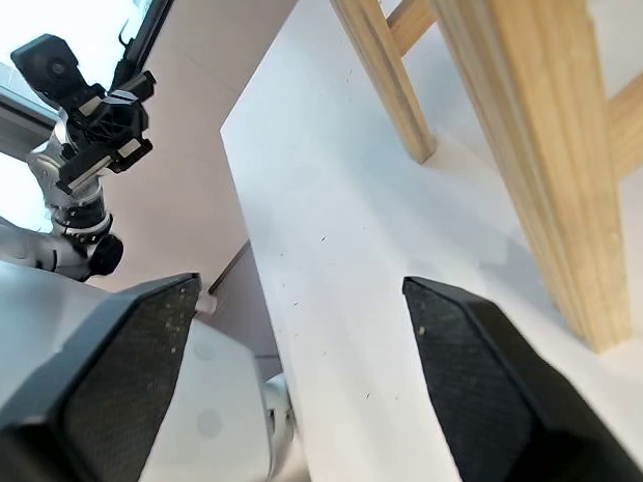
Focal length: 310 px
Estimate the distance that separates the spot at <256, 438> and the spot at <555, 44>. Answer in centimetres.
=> ~28.7 centimetres
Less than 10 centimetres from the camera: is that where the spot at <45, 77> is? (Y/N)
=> N
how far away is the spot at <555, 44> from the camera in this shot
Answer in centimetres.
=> ~7.8 centimetres
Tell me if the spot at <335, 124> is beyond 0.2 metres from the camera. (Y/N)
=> Y
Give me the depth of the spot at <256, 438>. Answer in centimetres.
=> ~24.5 centimetres
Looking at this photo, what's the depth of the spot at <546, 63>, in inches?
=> ~3.2 inches
